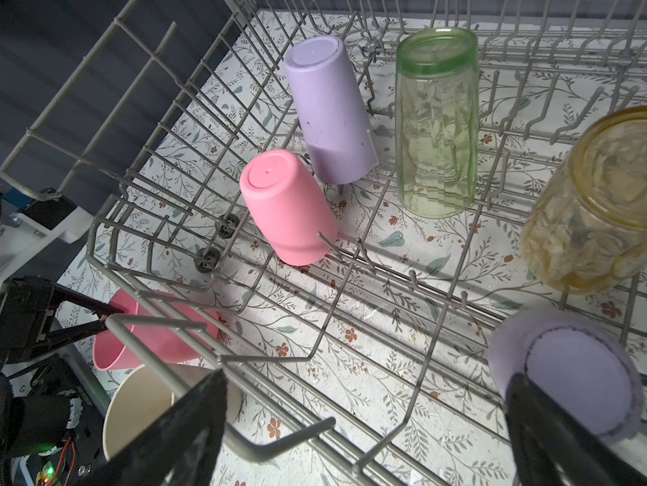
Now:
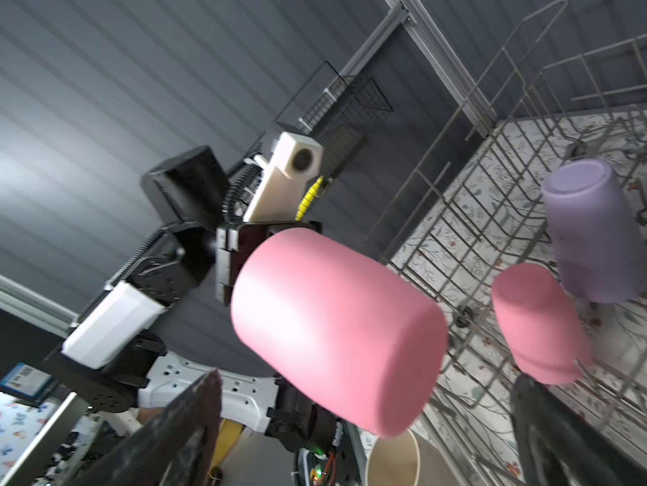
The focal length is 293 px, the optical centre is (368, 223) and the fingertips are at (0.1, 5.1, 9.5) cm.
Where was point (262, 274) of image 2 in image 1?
out of view
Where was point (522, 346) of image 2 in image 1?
[277, 234]
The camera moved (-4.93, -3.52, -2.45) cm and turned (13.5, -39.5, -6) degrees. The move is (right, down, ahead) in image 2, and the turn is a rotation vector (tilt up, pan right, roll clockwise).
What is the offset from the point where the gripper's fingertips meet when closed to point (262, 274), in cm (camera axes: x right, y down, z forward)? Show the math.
In image 1: out of view, so can't triangulate
Depth ≈ 15.5 cm
Right of the camera ≈ -5.6 cm
Down from the camera ≈ 2.5 cm
From the fingertips = (right, down, depth) − fingertips = (-5.6, 2.5, 15.5) − (0.1, 5.1, 9.5) = (-5.7, -2.6, 6.0) cm
Would closing now pinch that exact spot? no
